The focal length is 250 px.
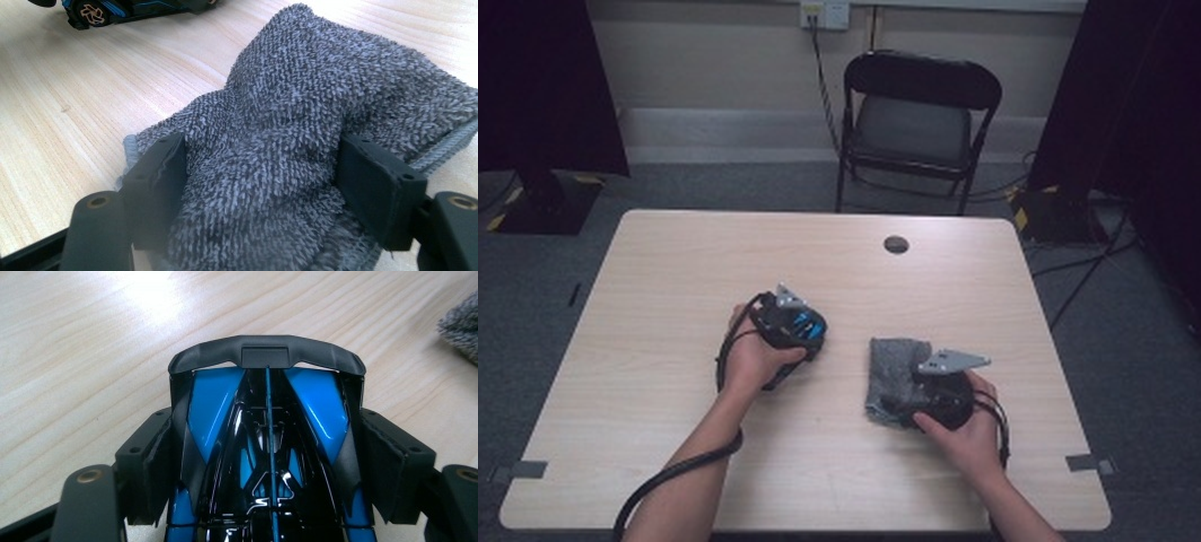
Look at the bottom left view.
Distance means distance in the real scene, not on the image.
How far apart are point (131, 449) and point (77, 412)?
71 millimetres

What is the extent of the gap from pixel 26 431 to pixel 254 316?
0.420 feet

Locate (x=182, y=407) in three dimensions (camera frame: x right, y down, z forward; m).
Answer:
(-0.018, 0.000, 0.077)

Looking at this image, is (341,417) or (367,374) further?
(367,374)

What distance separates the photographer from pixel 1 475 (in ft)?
0.333

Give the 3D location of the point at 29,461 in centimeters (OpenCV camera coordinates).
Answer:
(-9.0, 2.3, 10.4)

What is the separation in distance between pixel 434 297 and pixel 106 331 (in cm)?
20.2

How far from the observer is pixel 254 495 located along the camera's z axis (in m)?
0.065

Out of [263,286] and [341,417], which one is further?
[263,286]

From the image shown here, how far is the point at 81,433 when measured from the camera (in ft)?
0.362

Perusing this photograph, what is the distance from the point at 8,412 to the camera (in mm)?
114

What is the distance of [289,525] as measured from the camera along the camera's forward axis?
6.2cm

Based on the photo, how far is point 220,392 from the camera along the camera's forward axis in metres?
0.078

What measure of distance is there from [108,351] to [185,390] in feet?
0.257

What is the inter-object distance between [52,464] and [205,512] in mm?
81

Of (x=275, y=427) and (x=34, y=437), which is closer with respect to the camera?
(x=275, y=427)

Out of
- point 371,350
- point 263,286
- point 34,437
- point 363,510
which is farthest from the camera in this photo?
point 263,286

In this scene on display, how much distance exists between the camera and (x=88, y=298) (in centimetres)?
15.0

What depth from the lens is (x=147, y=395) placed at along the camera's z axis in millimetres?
119

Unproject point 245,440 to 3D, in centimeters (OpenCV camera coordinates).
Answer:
(0.2, 1.0, 7.2)

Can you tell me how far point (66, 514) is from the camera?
0.049 metres

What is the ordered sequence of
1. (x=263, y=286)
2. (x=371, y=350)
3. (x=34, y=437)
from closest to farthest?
1. (x=34, y=437)
2. (x=371, y=350)
3. (x=263, y=286)

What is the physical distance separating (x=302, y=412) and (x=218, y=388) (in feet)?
0.091
